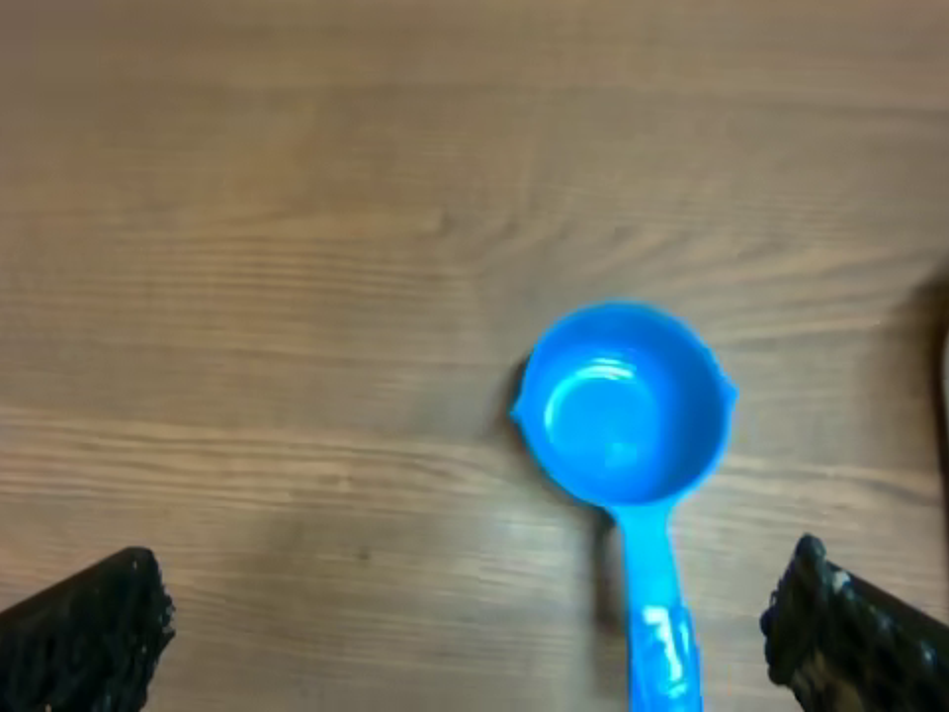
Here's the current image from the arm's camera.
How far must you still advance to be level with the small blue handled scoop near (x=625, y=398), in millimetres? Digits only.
198

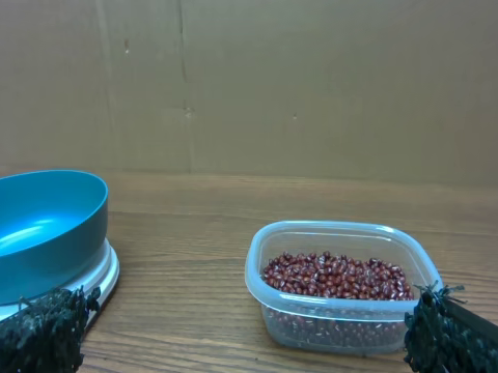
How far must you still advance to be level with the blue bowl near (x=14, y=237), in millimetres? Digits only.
240

